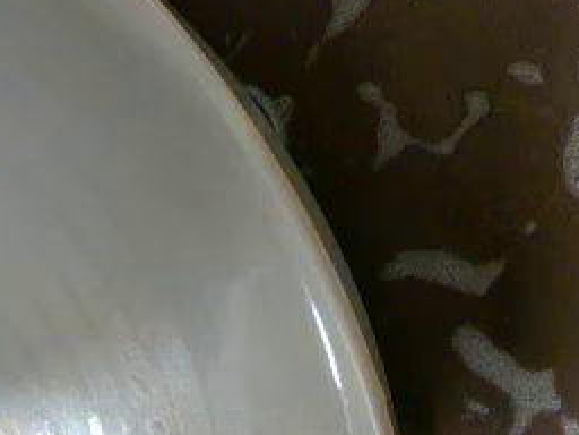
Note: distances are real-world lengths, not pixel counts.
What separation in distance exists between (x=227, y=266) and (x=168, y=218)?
10 millimetres

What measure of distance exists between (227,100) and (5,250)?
0.152 ft

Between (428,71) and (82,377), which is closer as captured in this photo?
(428,71)

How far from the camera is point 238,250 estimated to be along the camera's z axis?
99 mm

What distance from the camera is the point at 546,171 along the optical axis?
0.261 feet

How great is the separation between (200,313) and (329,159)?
3.0 cm

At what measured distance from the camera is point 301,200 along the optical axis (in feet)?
0.304

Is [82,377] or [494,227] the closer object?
[494,227]

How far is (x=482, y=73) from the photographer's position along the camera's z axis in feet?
0.262

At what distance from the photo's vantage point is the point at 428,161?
3.36 inches

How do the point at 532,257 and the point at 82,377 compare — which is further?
the point at 82,377

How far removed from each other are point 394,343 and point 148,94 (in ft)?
0.148

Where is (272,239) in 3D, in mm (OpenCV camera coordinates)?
(-2, 3, 96)

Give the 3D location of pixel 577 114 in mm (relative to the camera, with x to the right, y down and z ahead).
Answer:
(31, -11, 76)

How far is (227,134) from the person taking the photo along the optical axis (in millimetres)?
95

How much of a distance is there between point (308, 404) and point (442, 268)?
0.091 feet

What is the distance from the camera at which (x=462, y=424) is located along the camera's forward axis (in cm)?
9.3

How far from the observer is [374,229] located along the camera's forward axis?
0.091 m

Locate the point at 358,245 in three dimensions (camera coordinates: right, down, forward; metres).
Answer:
(0.009, 0.004, 0.092)

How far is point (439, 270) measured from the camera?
0.088 metres

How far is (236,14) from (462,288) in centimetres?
4.3
